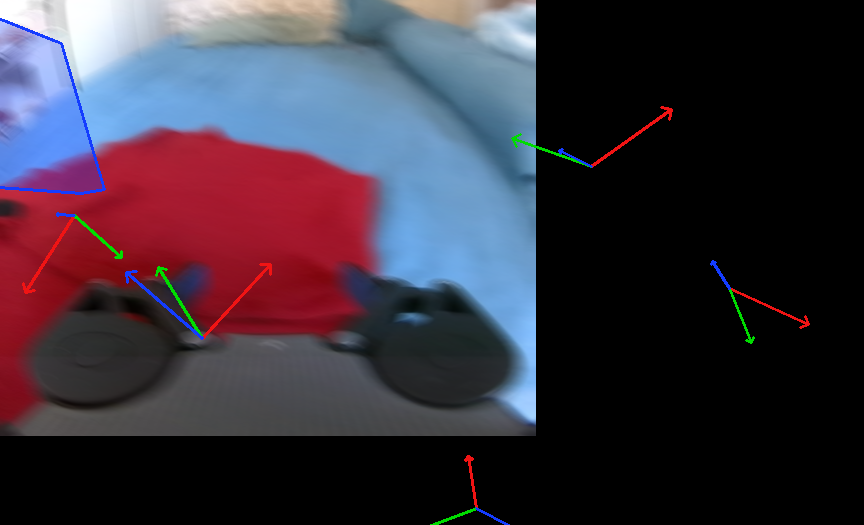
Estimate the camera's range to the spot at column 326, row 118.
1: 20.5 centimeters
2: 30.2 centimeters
2
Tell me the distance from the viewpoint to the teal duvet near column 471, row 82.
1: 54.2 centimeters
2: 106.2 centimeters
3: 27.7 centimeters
3
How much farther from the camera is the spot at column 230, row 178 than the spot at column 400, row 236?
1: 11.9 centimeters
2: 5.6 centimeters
2
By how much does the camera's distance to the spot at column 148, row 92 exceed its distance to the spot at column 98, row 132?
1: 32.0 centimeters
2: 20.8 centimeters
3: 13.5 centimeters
3
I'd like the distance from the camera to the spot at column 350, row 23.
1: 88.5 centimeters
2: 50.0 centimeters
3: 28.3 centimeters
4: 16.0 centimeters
1
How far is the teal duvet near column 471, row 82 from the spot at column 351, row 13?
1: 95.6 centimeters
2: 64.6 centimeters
1
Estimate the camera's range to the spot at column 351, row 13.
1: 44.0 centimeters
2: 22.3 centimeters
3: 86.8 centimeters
3
